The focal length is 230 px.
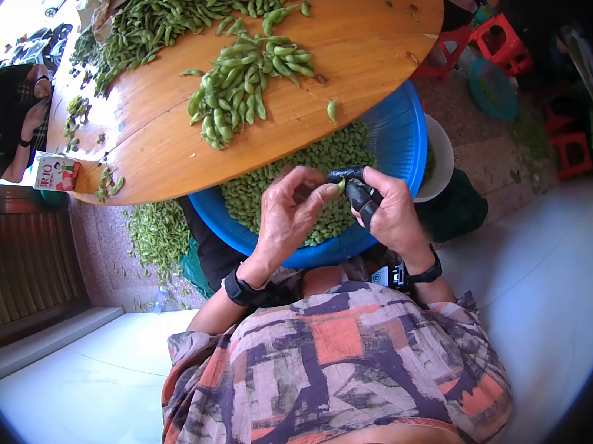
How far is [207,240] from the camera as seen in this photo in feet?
1.361

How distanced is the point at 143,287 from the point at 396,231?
4.345ft

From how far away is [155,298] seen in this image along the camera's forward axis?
1.015 metres

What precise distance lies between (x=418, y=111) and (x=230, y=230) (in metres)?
0.355

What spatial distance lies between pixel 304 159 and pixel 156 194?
10.21 inches

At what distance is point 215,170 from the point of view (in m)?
0.272

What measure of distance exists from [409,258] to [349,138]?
0.890 feet

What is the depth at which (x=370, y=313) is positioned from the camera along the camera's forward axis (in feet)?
0.780

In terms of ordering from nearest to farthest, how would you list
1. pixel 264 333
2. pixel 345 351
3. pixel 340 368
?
pixel 340 368 → pixel 345 351 → pixel 264 333

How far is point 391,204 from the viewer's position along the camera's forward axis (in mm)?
240

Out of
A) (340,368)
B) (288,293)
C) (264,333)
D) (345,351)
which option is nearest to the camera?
(340,368)

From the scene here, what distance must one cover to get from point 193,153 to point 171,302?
1.075 metres

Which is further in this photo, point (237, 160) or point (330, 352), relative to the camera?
point (237, 160)

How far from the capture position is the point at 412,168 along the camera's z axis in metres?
0.297

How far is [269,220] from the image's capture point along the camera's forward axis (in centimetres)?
26.2

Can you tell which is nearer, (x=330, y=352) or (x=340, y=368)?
(x=340, y=368)

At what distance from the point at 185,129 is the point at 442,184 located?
74.0cm

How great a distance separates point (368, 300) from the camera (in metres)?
0.253

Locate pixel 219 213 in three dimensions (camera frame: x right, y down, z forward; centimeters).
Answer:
(-13.7, -1.5, 38.8)

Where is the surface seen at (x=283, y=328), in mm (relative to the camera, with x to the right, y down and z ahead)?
(-13, 124, 242)

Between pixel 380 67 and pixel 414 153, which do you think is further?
pixel 414 153

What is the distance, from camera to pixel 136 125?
0.268 metres

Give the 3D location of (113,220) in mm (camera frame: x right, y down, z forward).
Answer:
(-1068, 11, 1012)
